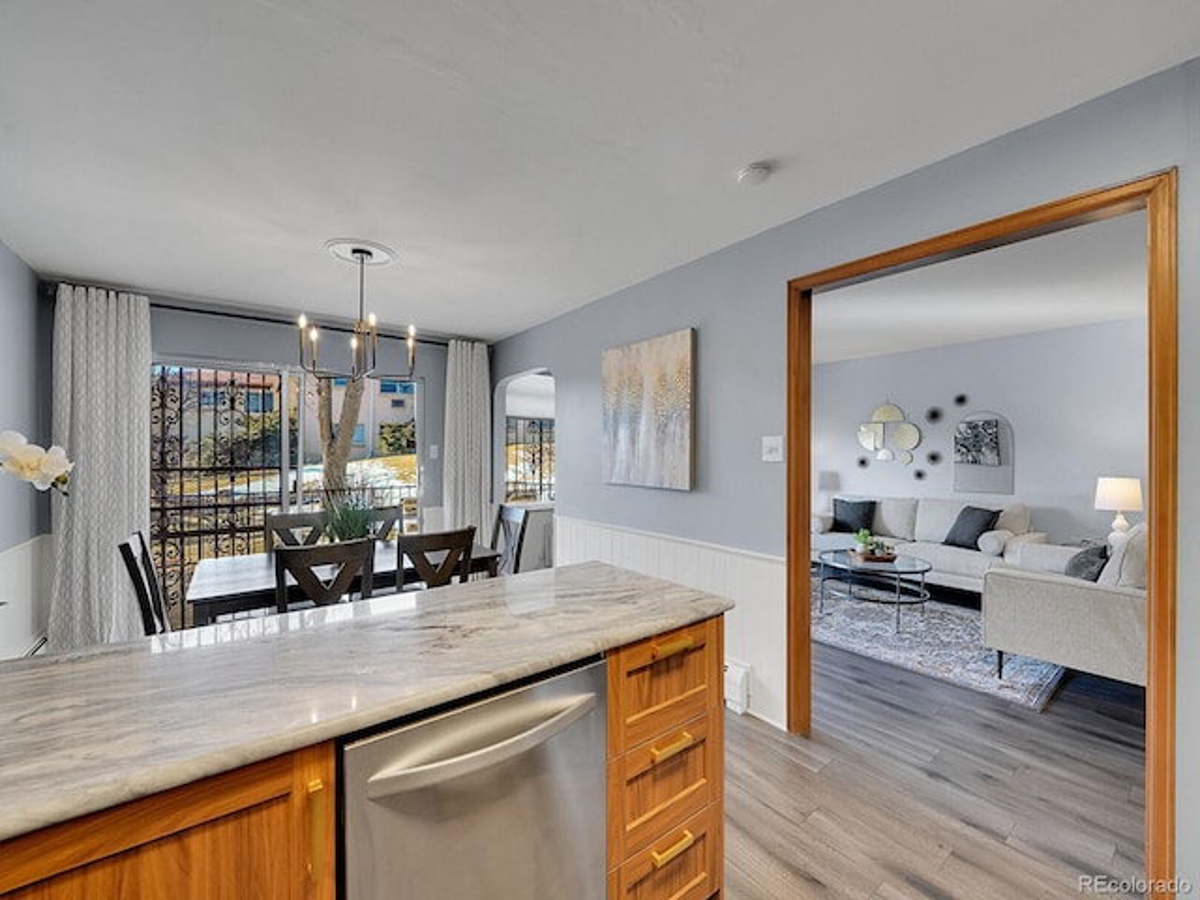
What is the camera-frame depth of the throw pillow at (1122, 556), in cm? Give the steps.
Opposite edges: (1141, 522), (1141, 590)
Actual span parallel to the image plane ≈ 34.6 cm
Span in pixels = 590 − 522 = 68 px
Focal length ≈ 550 px
Distance = focal length × actual span ÷ span in pixels = 550 × 34.6 ÷ 68 = 279.9 cm
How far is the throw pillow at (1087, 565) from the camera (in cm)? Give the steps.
Opposite edges: (1067, 560), (1108, 560)
Actual span parallel to the image plane ≈ 24.1 cm
Span in pixels = 1108 − 1067 = 41 px
Distance = focal length × actual span ÷ span in pixels = 550 × 24.1 ÷ 41 = 323.3 cm
